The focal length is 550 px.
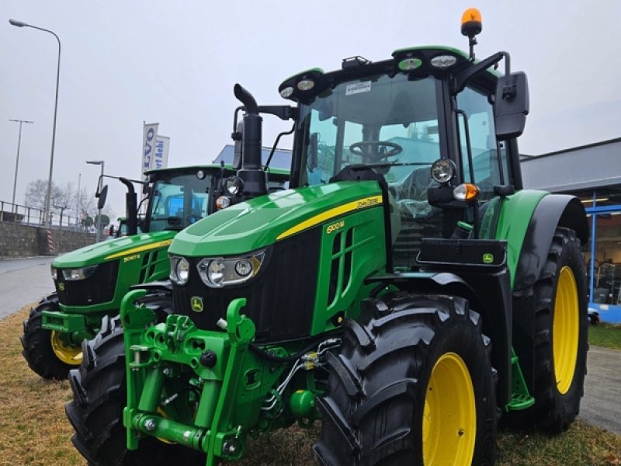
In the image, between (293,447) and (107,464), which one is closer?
(107,464)

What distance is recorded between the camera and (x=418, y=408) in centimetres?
231

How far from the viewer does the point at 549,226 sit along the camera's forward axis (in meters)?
3.82

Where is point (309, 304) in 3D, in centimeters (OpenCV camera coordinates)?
(-1, 37, 281)

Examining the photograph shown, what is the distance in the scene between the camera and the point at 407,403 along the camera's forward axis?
226cm

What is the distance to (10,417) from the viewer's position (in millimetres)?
4480

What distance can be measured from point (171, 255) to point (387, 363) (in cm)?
130

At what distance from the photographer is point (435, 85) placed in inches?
137

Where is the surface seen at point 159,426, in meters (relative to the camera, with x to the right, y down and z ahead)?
(-0.69, 0.89, 2.53)

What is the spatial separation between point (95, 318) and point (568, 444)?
4.90 m

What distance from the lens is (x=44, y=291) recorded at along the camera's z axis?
45.4 feet

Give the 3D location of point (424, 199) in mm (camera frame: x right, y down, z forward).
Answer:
(723, -213, 3469)

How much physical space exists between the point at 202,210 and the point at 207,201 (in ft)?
0.54

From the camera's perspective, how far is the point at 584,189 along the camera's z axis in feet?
39.5

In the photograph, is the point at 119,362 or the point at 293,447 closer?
the point at 119,362

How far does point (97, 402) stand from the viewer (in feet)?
9.45

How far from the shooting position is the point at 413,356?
236 centimetres

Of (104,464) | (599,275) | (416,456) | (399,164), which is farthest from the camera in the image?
(599,275)

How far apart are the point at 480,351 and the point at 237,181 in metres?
1.94

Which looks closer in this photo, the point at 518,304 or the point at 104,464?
the point at 104,464

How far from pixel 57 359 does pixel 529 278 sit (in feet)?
16.4

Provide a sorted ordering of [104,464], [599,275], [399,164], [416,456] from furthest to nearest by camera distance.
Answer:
[599,275], [399,164], [104,464], [416,456]

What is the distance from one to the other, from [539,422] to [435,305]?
1.85 meters
